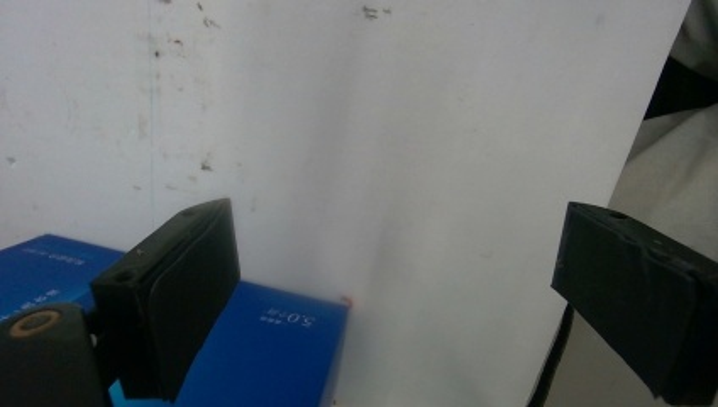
**0.1 m — is the box near (273, 348) closer than that to the camera? (yes/no)**
No

**Depth of the point at (115, 277) from the viewer?**
0.063 m

**Tell me the distance between the camera and the point at (149, 116).**
0.244 m

**Give the depth of the point at (132, 178) relative to the camera.**
0.260 m

**The point at (11, 105) is how far from the camera?**
0.257 m

**Tell me the distance between the camera and the point at (24, 46).**
0.243 m

**What's the distance to the point at (280, 272) from the camera position?**
0.265 m

